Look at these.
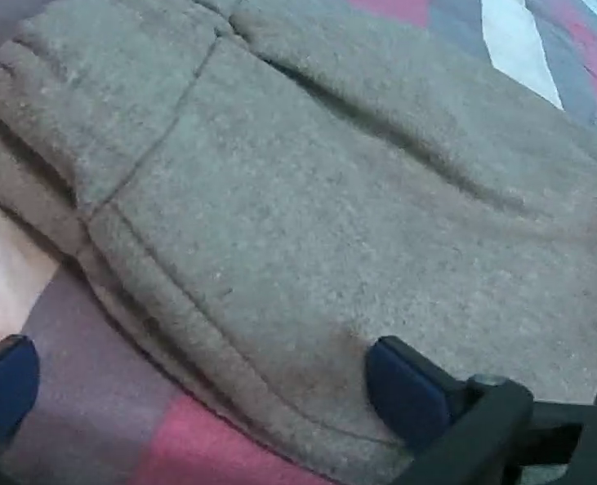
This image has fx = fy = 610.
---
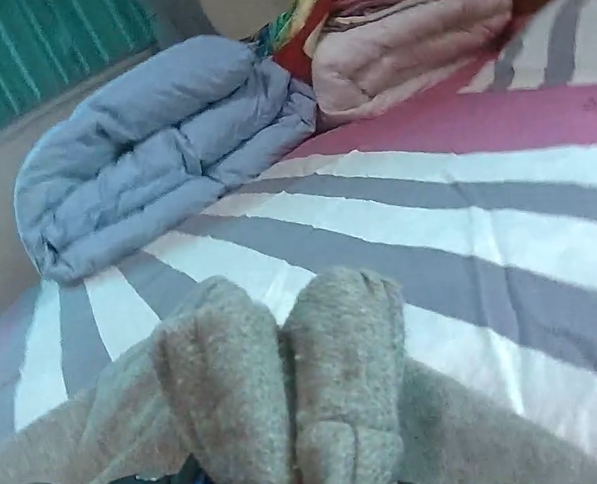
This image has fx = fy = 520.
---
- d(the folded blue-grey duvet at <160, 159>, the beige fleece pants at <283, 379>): 72.7 cm.
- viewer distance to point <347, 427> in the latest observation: 10.2 cm.
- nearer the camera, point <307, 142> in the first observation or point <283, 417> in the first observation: Point <283, 417> in the first observation.
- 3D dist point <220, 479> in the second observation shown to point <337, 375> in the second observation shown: 3.6 cm.
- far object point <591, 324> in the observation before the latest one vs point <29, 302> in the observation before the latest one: Point <591, 324> in the observation before the latest one.
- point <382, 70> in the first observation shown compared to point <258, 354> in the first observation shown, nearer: Point <258, 354> in the first observation shown.
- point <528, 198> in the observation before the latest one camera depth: 21.0 cm.
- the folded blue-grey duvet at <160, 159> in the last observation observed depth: 79.1 cm.
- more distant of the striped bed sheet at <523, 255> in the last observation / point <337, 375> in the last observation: The striped bed sheet at <523, 255> in the last observation.
